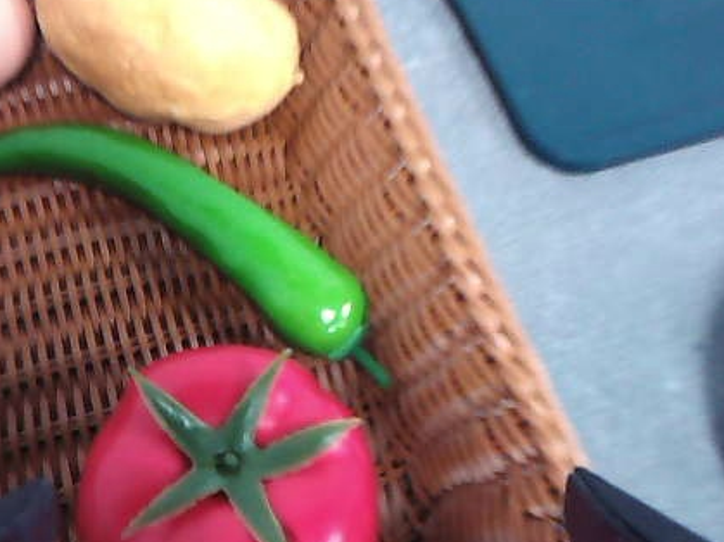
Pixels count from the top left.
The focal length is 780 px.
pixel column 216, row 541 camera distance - 17.5 cm
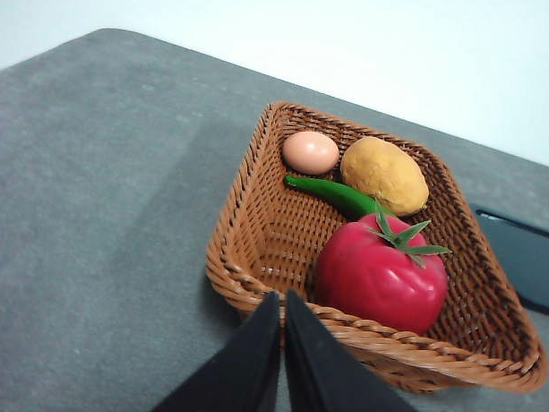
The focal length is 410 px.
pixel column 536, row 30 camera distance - 63.2 cm
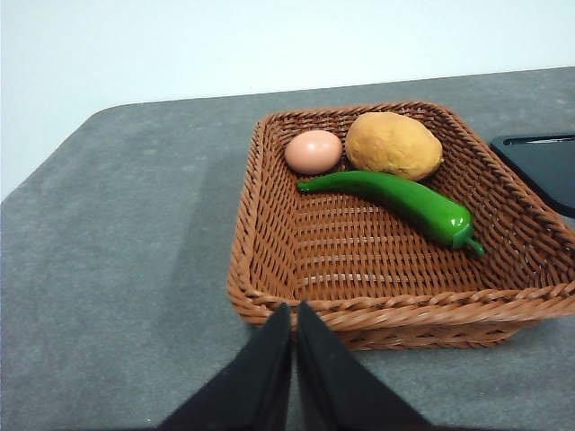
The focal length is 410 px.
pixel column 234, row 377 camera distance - 8.1 cm
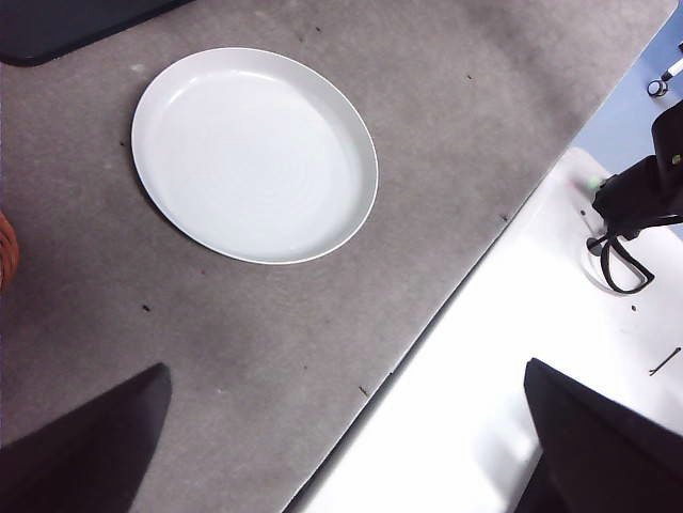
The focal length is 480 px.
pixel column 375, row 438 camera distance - 34.0 cm
